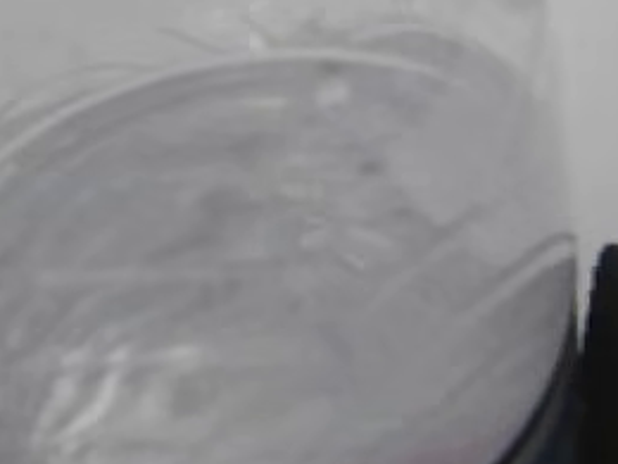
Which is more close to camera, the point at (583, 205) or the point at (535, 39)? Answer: point at (583, 205)
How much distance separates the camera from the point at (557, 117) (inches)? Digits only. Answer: 12.8
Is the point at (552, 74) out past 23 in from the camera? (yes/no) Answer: no
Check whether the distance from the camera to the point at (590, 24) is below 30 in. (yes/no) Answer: yes
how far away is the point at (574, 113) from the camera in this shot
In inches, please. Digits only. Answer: 12.9
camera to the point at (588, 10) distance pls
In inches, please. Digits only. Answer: 14.4
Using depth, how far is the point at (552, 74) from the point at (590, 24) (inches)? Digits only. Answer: 1.2
